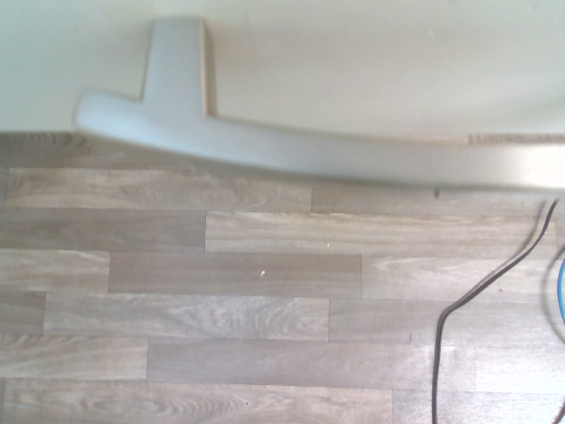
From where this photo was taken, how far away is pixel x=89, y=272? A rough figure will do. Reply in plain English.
Along the camera's viewing axis, pixel x=89, y=272 is 35 inches out.
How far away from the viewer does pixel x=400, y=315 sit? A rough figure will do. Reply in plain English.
Pixel x=400, y=315 has a depth from the camera of 33 inches.
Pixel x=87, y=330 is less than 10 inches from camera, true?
no
